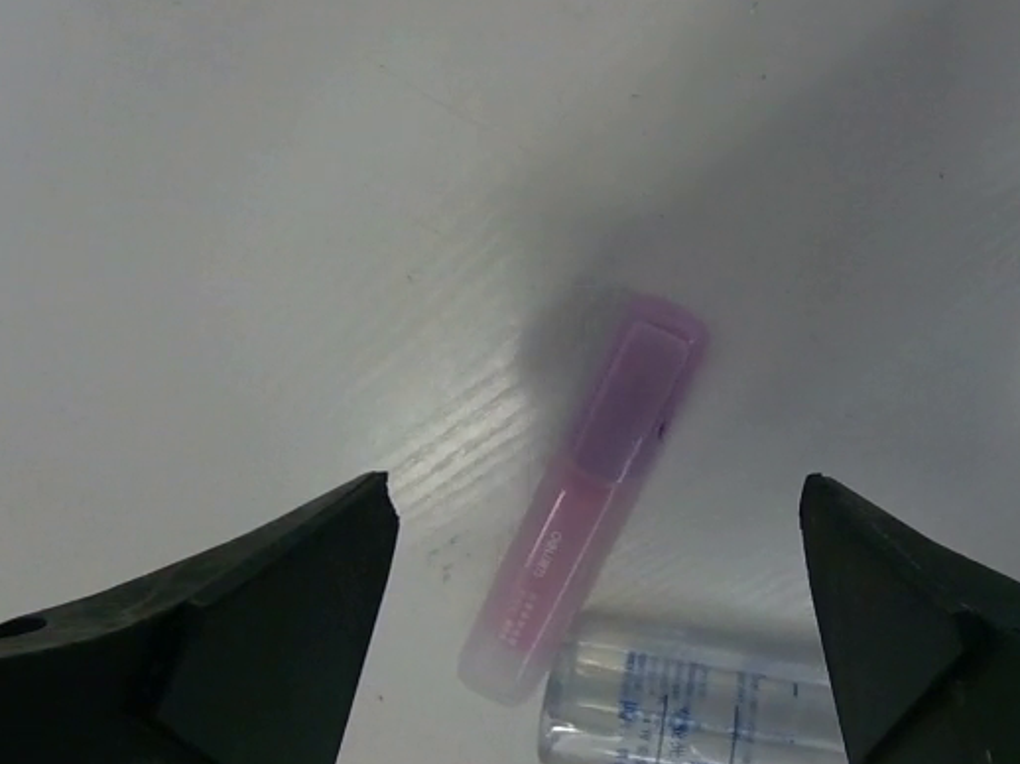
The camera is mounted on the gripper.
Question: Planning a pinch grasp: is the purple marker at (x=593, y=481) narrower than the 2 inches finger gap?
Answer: Yes

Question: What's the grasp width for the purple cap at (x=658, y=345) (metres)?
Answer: 0.020 metres

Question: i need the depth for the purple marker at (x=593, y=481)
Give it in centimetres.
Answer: 20.4 centimetres

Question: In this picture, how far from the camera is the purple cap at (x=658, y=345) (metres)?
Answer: 0.192 metres

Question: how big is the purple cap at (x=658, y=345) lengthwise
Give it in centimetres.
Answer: 4.9 centimetres

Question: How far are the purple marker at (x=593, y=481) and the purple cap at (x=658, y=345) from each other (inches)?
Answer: 1.6 inches

